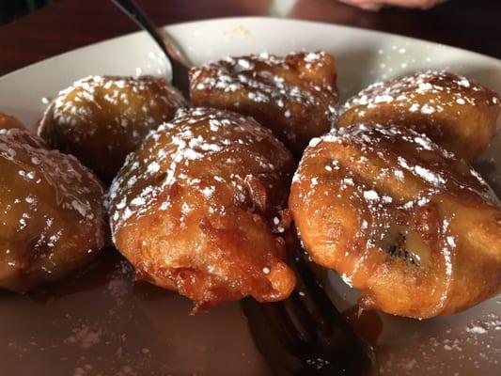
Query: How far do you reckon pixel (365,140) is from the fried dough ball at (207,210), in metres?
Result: 0.050
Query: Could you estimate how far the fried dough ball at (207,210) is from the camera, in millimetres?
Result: 278
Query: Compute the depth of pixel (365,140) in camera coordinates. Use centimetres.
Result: 28.5
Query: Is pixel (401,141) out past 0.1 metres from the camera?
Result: Yes
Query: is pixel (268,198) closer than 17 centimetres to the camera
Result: No
